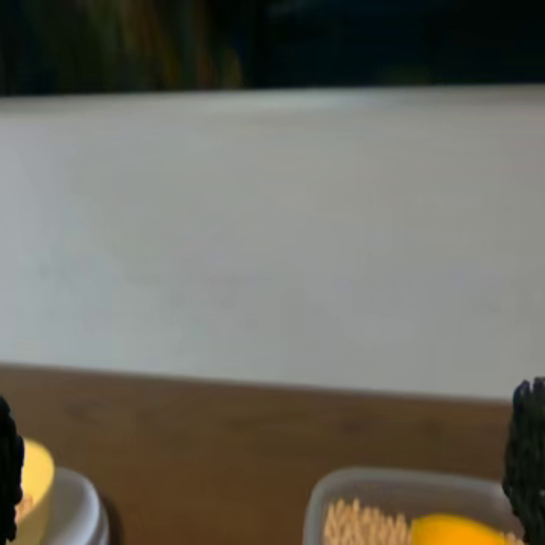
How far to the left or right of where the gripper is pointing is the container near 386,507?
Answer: The lateral move that lines the hand up with the container near 386,507 is 9.5 cm right.
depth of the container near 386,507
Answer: The range from the camera to the container near 386,507 is 35.1 cm.
